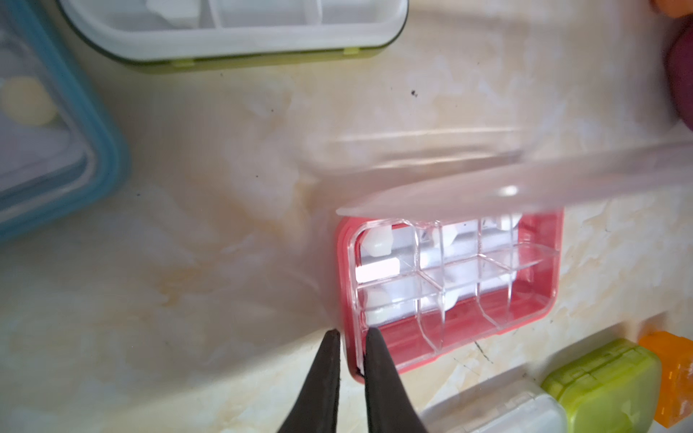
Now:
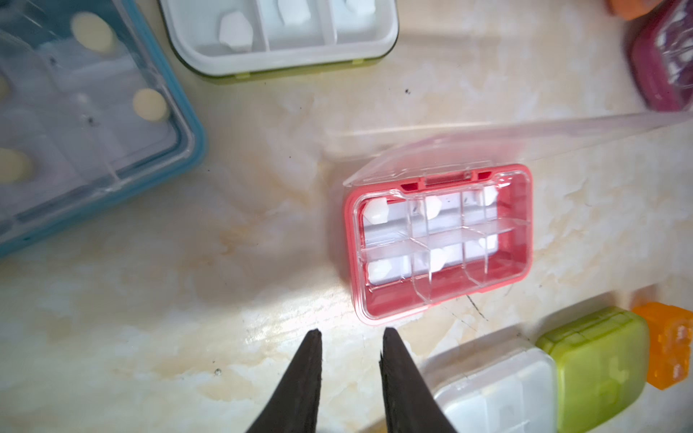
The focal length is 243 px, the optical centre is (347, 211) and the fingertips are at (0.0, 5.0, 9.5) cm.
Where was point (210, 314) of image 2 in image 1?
[146, 383]
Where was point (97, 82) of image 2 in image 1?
out of view
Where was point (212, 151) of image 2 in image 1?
[140, 169]
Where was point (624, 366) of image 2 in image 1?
[636, 409]
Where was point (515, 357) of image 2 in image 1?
[522, 407]
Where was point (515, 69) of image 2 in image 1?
[544, 71]
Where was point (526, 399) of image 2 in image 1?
out of view
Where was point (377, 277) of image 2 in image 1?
[375, 320]
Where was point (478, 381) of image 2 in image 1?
out of view
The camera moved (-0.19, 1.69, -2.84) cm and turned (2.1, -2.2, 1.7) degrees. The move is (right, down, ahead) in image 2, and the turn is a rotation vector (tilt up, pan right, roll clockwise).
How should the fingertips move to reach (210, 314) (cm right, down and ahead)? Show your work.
In image 1: (146, 383)
Lens distortion: small
Corrected for the turn = (146, 383) rotated by (-2.1, 2.2, -1.7) degrees = (161, 397)
Shift in y = 397 - 314 = 83 px
Pixels from centre = 397 - 211 = 186 px
Depth = (focal length · move down - pixels from centre · move ahead) / shift = (243 · 1.69 - 186 · (-2.84)) / 83 = (410.67 - (-528.24)) / 83 = 938.91 / 83 = 11.3 cm
Right of the camera ≈ -6.4 cm
Down from the camera ≈ 4.5 cm
From the fingertips = (right, down, depth) - fingertips = (-6.4, 4.5, 11.3) - (0.0, 5.0, 9.5) = (-6.4, -0.5, 1.8) cm
Between the fingers? no
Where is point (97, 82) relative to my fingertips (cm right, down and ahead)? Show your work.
In image 1: out of view, so can't triangulate
Depth by eye ≈ 9.4 cm
Right of the camera ≈ -9.7 cm
Down from the camera ≈ -4.7 cm
From the fingertips = (right, down, depth) - fingertips = (-9.7, -4.7, 9.4) - (0.0, 5.0, 9.5) = (-9.7, -9.7, -0.1) cm
Between the fingers? no
